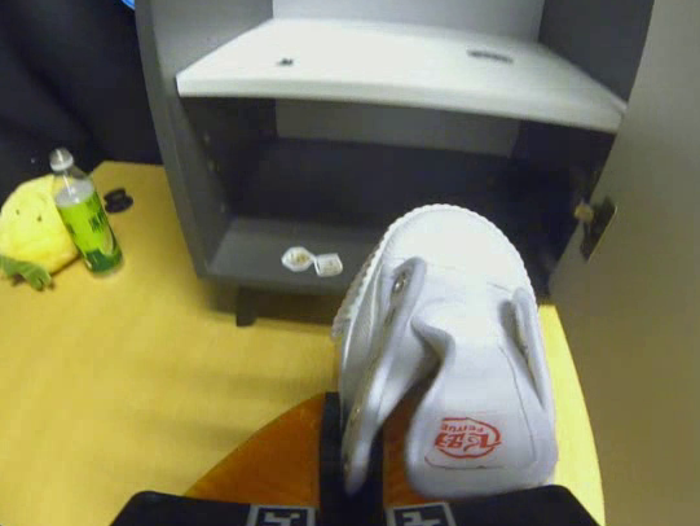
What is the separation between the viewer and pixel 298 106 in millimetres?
573

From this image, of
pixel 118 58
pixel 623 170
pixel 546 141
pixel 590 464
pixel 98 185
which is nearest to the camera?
pixel 623 170

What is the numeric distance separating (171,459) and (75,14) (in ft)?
2.726

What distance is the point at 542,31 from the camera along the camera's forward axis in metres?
0.409

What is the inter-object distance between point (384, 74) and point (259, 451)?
10.75 inches

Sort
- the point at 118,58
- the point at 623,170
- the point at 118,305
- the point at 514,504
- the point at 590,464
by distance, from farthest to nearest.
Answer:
the point at 118,58 > the point at 118,305 > the point at 590,464 > the point at 623,170 > the point at 514,504

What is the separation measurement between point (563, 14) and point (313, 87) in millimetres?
323

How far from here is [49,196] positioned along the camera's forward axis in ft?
1.708

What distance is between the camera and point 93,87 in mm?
653

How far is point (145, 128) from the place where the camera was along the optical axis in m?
0.736

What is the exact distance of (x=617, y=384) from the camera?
0.844 ft

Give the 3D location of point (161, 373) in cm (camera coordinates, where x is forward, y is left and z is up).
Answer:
(45.4, 22.2, -15.6)

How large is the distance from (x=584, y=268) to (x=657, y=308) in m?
0.102

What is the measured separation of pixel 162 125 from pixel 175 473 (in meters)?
0.383

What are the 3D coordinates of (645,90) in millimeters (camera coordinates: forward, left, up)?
(221, -209, 132)

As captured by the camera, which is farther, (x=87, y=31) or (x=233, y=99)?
(x=87, y=31)

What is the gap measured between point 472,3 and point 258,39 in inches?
10.63

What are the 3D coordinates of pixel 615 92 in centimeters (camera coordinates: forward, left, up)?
(27.7, -22.4, 15.6)

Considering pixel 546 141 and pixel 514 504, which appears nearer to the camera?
pixel 514 504

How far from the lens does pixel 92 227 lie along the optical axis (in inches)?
20.00

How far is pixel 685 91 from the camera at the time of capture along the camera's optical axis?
0.589ft

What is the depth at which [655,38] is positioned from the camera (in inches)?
7.61

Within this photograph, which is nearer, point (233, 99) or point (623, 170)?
point (623, 170)
